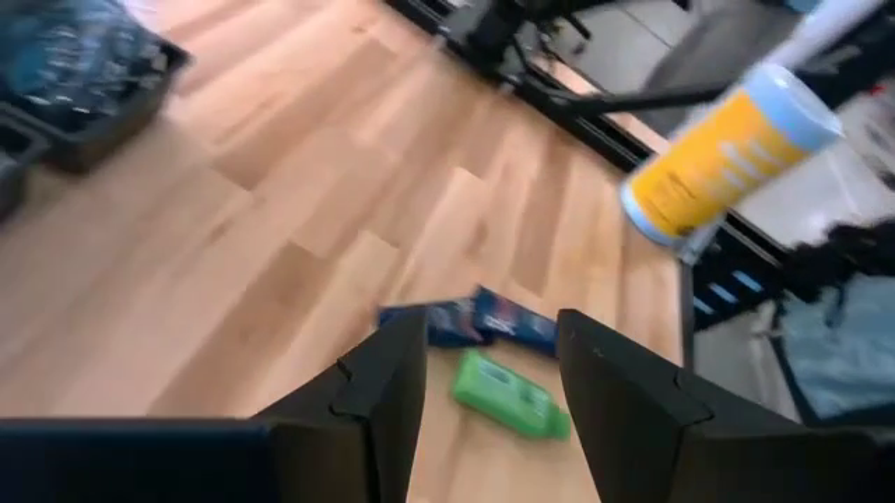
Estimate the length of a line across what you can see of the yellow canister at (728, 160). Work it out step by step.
Actual size ≈ 10.2 cm
Endpoints: (701, 118), (750, 192)
Size in the image = √((750 − 701)² + (192 − 118)²) = 89 px
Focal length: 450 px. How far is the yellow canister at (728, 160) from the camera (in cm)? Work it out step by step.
Depth = focal length × actual size / size in the image = 450 × 10.2 / 89 = 51.6 cm
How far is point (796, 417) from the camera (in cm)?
209.5
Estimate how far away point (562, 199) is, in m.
0.561
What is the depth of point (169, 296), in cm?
28.8
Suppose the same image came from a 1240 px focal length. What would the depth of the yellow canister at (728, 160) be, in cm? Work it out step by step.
Depth = focal length × actual size / size in the image = 1240 × 10.2 / 89 = 142.1 cm
